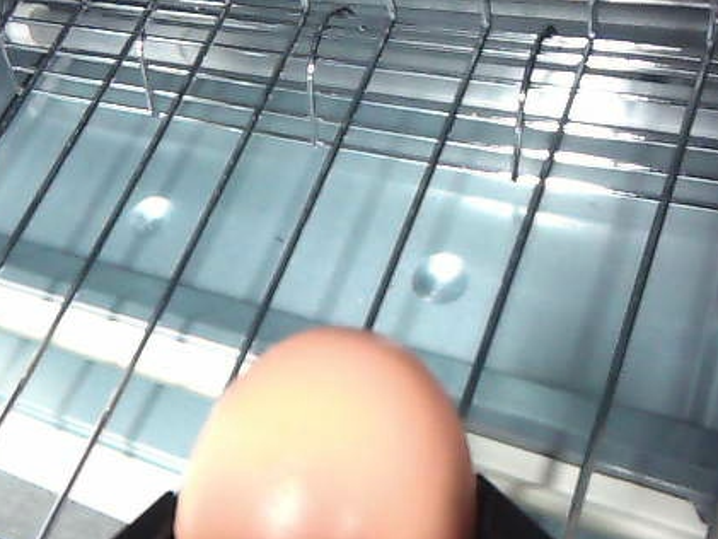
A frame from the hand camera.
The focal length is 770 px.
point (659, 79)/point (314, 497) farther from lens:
point (659, 79)
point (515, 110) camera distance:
23 cm
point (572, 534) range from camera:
14 cm
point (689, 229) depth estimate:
21 cm
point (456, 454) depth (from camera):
10 cm
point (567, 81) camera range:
22 cm
